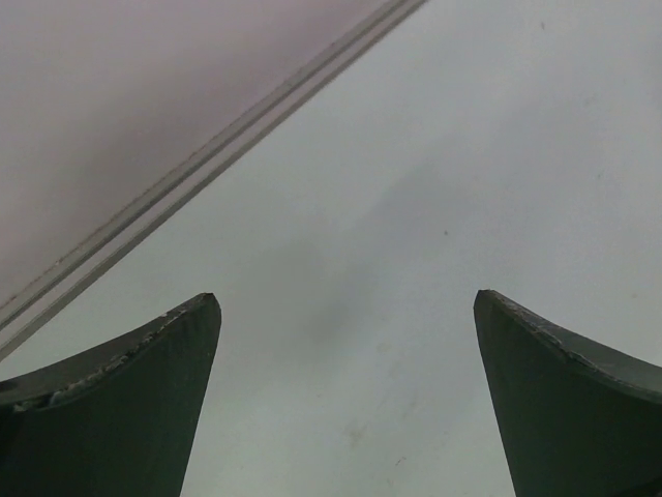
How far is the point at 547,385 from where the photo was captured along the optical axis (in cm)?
9.3

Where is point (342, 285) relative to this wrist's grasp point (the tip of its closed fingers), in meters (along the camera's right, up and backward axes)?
(0.002, -0.003, -0.118)

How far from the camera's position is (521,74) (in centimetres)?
35.4

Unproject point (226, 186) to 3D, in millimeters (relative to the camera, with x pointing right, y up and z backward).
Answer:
(-71, 42, -308)

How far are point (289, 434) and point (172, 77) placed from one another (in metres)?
0.24

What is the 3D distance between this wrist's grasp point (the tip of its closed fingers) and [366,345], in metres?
0.11

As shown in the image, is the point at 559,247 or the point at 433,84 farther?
the point at 433,84

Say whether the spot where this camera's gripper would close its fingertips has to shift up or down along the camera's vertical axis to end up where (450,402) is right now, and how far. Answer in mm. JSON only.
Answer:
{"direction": "down", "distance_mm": 62}

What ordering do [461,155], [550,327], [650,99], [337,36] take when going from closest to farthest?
[550,327], [461,155], [650,99], [337,36]

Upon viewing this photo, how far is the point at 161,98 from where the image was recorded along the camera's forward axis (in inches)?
12.19

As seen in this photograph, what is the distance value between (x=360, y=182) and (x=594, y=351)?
0.745 feet

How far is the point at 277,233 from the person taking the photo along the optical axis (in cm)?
28.7

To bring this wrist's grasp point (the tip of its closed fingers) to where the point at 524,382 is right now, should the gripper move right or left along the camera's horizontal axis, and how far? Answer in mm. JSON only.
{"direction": "right", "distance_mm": 41}

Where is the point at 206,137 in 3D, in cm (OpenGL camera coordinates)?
(-9.7, 8.7, -35.2)

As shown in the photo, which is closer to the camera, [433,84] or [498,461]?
[498,461]

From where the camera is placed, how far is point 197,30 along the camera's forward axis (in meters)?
0.30

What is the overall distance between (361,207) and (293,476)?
0.16m

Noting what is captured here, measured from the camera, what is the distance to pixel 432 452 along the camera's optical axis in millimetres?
218

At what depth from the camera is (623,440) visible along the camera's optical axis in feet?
0.22

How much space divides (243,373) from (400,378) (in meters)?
0.09

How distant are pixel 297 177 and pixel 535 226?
16.1 cm

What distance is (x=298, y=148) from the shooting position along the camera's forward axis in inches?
12.70

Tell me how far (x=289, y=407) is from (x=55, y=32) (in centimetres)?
23.1

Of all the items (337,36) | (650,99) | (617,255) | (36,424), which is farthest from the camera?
(337,36)

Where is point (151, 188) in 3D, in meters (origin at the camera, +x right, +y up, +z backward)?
(-0.130, 0.043, -0.328)

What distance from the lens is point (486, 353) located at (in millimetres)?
136

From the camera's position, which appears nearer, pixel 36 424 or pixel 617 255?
pixel 36 424
